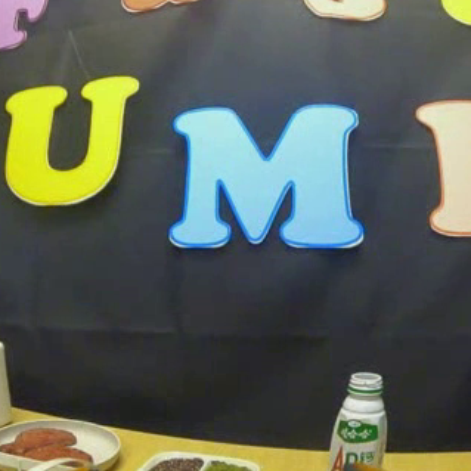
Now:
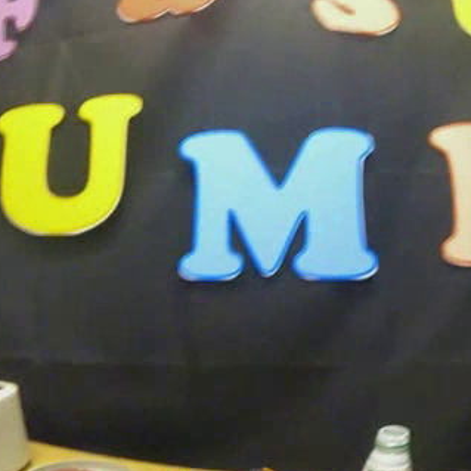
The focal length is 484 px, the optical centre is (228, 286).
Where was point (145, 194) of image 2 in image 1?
[140, 168]
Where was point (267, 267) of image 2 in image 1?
[255, 236]
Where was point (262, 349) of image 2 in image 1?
[248, 317]
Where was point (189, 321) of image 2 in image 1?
[179, 288]
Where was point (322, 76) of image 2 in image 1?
[311, 58]
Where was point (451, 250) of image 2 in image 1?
[437, 220]
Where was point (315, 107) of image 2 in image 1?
[304, 86]
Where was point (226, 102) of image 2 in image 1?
[219, 83]
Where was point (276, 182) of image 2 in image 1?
[264, 154]
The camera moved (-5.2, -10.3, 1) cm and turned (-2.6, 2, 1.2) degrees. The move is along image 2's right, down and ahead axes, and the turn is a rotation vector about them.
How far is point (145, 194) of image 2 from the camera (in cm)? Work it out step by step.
In image 1: (140, 168)
Lens distortion: too large to triangulate
Depth ≈ 83.6 cm
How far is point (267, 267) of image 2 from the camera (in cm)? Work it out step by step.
In image 1: (255, 236)
Lens distortion: too large to triangulate
Depth ≈ 81.8 cm
